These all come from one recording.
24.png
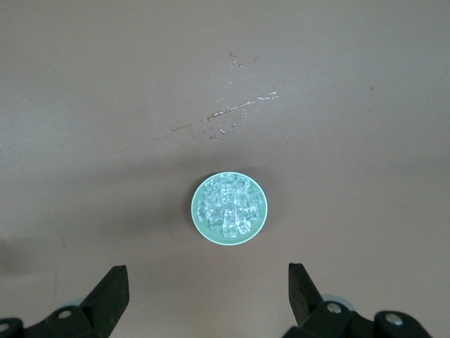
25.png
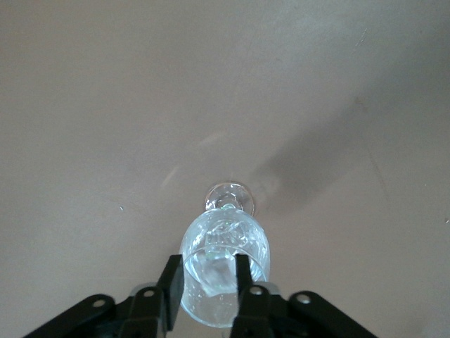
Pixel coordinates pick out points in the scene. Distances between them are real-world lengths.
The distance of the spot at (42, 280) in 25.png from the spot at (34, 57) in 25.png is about 12.6 in.
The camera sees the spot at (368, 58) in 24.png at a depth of 19.2 in.
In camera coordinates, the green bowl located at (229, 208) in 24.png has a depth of 19.7 in.
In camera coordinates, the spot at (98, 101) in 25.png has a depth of 14.3 in.
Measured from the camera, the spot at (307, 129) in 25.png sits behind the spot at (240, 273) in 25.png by 8.8 in.
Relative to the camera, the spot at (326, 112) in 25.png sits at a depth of 13.9 in.
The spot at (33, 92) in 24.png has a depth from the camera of 19.3 in.
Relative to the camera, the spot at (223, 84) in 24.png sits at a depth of 19.4 in.
